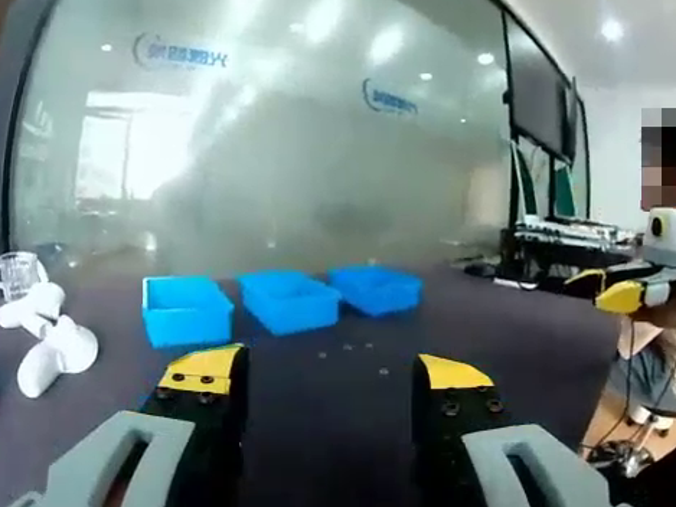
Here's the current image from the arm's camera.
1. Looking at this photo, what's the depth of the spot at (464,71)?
Around 1063mm.
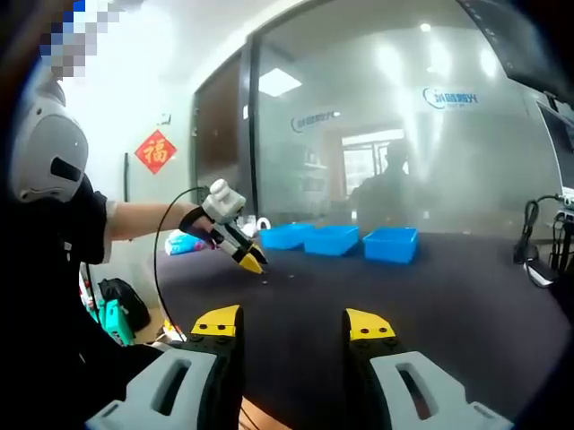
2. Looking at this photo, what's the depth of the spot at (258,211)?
Around 1127mm.
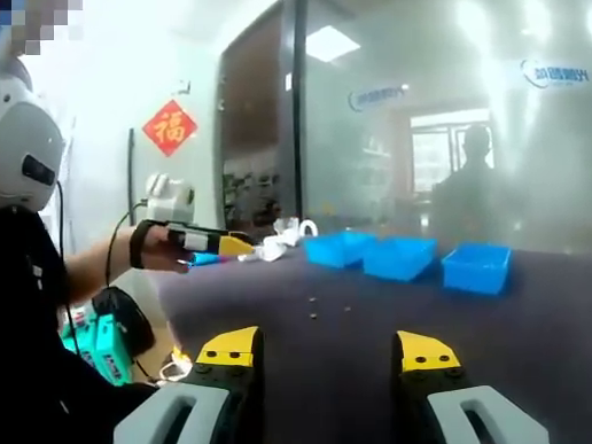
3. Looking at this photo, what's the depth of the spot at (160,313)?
Around 1595mm.
